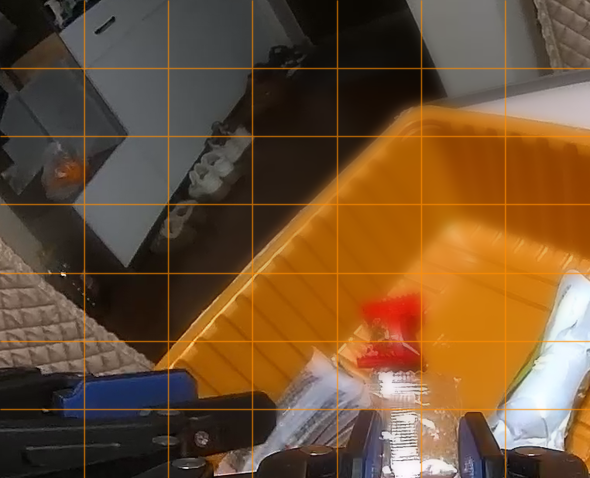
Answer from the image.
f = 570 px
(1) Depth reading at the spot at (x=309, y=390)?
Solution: approx. 28.0 cm
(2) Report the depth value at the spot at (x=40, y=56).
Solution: approx. 194.9 cm
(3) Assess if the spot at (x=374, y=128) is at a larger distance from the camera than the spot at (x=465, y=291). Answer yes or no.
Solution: yes
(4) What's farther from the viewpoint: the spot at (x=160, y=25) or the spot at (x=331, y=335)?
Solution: the spot at (x=160, y=25)
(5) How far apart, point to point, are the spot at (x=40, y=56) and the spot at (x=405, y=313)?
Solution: approx. 207.8 cm
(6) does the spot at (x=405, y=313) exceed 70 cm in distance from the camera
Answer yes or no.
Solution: no
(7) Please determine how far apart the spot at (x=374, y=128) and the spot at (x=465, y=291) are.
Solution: approx. 182.4 cm
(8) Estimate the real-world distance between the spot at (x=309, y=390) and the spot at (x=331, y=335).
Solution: approx. 4.5 cm
